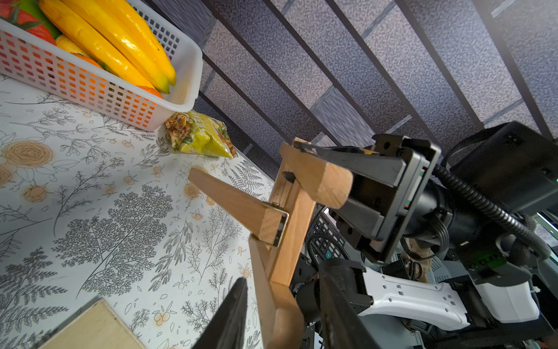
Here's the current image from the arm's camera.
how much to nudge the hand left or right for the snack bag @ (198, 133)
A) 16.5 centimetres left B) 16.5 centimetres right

A)

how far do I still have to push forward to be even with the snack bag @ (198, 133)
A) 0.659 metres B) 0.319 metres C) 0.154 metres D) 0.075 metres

B)

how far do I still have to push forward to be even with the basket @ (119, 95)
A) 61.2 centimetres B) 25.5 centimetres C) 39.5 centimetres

B)

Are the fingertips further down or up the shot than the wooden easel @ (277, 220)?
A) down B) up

A)

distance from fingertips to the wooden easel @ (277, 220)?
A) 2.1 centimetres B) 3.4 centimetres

B)

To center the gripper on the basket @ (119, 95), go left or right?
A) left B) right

A)

